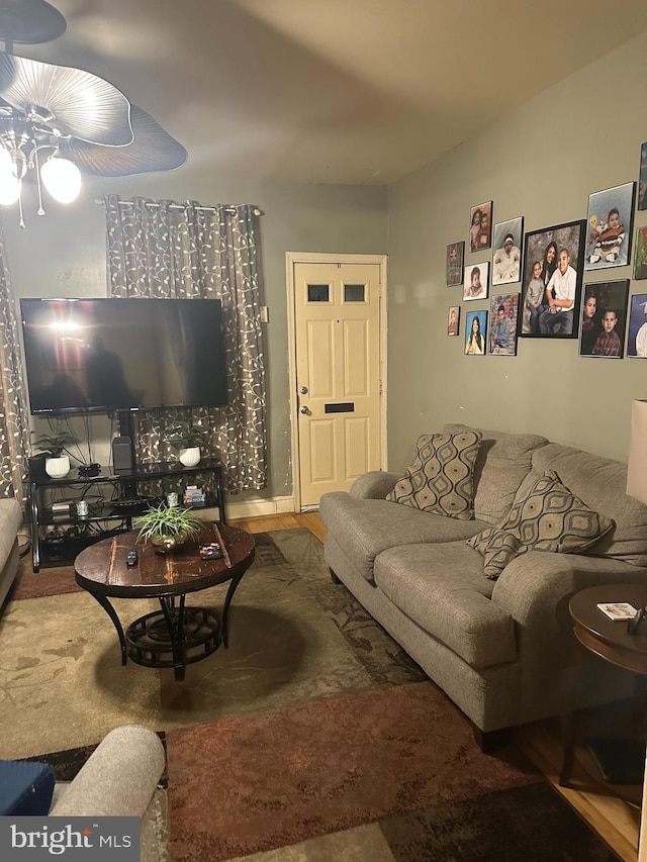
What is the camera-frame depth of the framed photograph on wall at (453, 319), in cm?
417.2
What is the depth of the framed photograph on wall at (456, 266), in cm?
411.3
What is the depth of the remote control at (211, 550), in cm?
271.7
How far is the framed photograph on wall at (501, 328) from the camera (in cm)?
361.1
